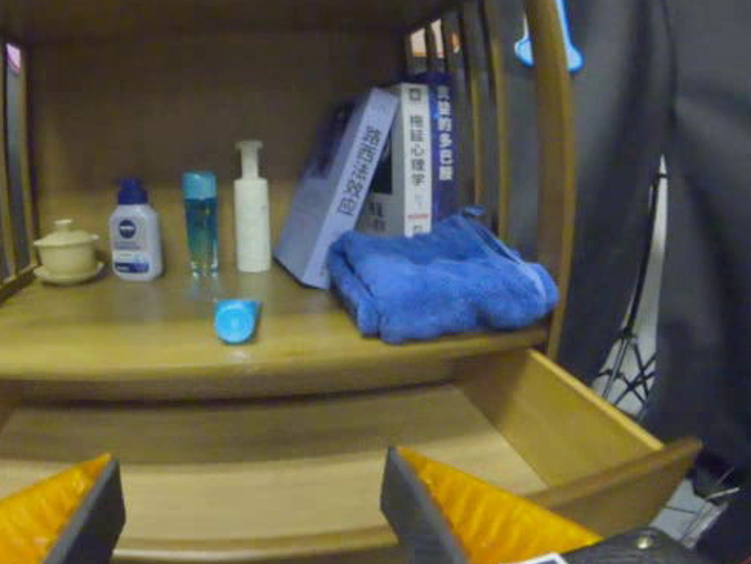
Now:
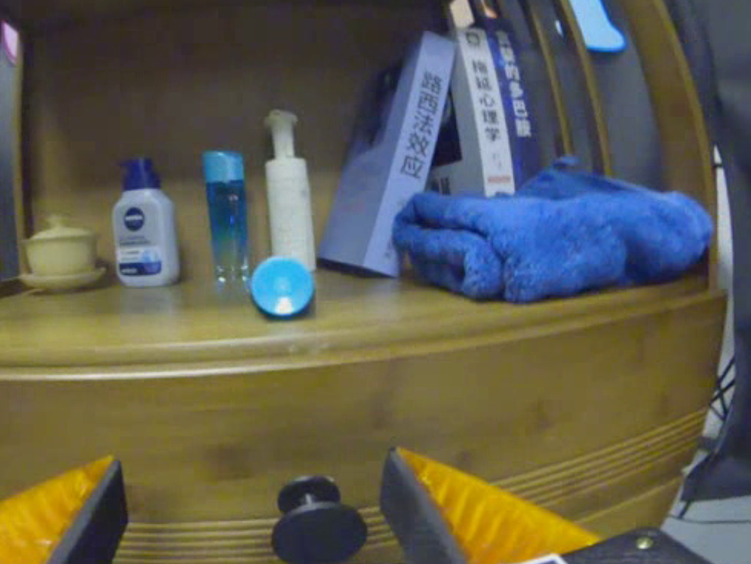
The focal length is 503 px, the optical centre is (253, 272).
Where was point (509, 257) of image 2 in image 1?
[383, 316]
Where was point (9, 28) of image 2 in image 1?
[12, 48]
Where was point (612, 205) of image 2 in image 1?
[470, 279]
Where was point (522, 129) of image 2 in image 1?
[445, 174]
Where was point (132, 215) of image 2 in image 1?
[125, 226]
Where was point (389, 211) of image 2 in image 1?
[325, 240]
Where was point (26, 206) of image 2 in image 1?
[34, 205]
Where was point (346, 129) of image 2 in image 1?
[302, 155]
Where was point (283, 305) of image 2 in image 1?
[234, 335]
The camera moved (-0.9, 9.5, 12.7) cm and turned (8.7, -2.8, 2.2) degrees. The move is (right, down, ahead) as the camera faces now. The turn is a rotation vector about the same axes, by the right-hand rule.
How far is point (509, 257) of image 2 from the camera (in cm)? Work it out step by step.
Match in image 1: (383, 316)
Lens distortion: too large to triangulate
Estimated depth ≈ 22.6 cm
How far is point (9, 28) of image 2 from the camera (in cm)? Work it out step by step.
Match in image 1: (12, 48)
Lens distortion: too large to triangulate
Estimated depth ≈ 49.7 cm
